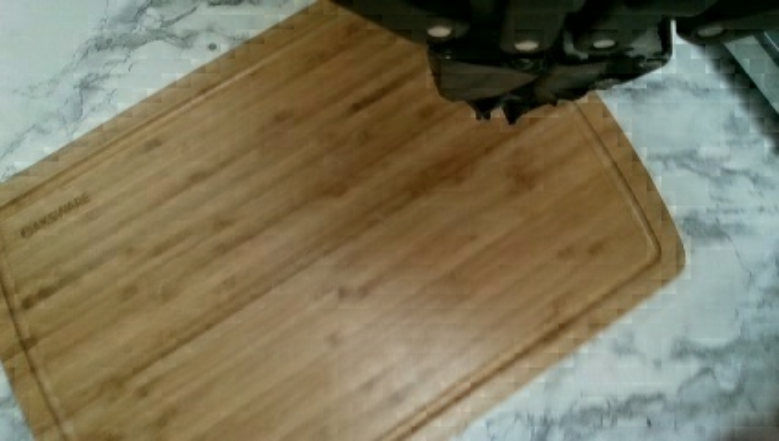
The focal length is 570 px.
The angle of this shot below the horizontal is 77 deg.
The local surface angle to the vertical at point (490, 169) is 88 deg.
